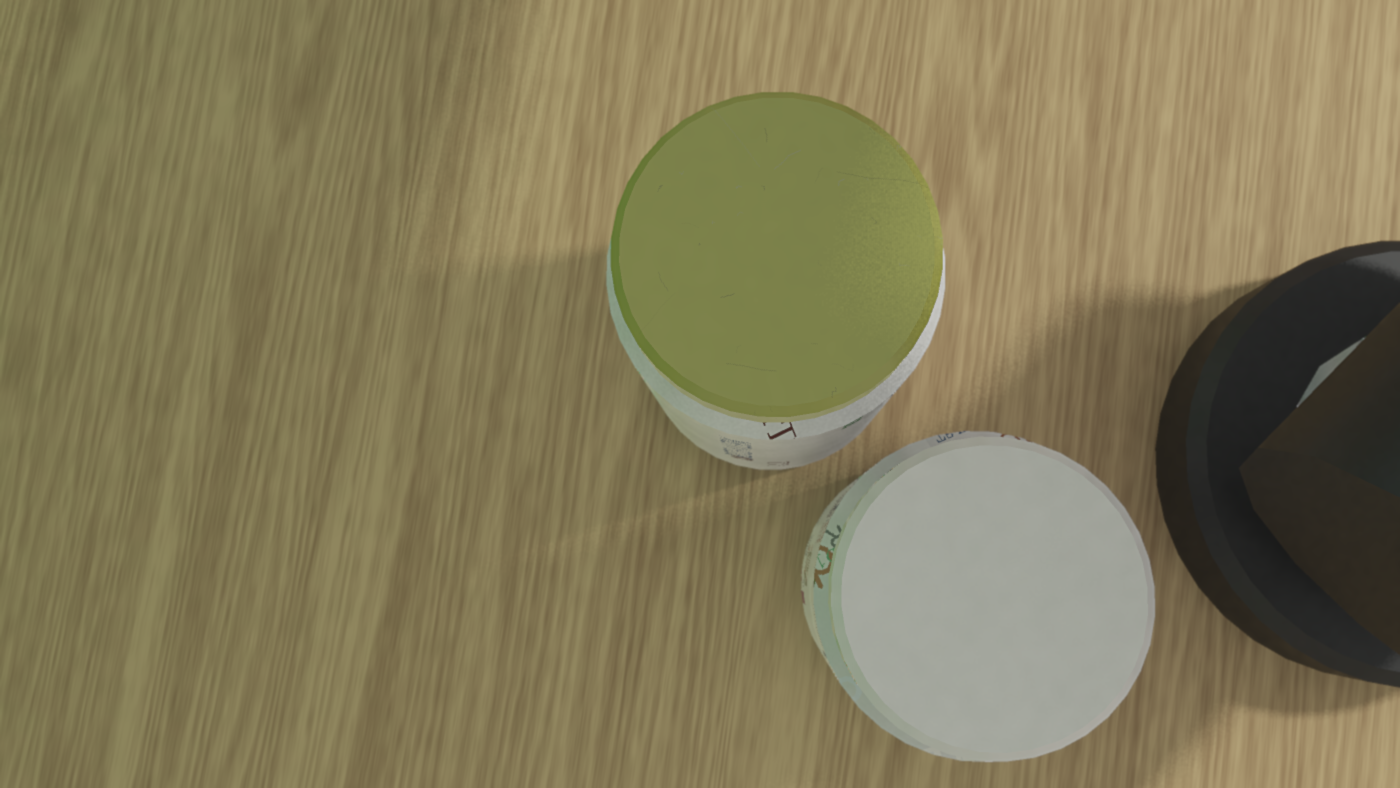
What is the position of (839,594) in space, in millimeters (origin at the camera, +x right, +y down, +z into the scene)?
(29, 41, 265)

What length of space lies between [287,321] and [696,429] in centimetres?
15.4

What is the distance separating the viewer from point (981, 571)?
264 mm

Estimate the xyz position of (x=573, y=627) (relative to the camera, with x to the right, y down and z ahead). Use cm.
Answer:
(-3.7, 6.8, 37.6)

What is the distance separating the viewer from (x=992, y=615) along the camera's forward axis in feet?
0.862

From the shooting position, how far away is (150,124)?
40.0 centimetres

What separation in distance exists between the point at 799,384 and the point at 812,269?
23mm

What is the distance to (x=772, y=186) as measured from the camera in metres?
0.261

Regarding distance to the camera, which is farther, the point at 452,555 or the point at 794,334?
the point at 452,555

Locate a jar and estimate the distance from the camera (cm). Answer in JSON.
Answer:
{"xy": [775, 275], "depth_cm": 25.9}

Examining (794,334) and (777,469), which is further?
(777,469)

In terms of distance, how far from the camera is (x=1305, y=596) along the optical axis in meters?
0.333

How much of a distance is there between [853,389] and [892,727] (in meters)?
0.077

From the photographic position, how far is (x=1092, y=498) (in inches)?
10.41

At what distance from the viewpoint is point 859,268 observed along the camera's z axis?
258 mm

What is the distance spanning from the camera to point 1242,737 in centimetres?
36.3

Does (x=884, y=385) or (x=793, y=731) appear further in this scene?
(x=793, y=731)

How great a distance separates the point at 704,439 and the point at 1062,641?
103 mm
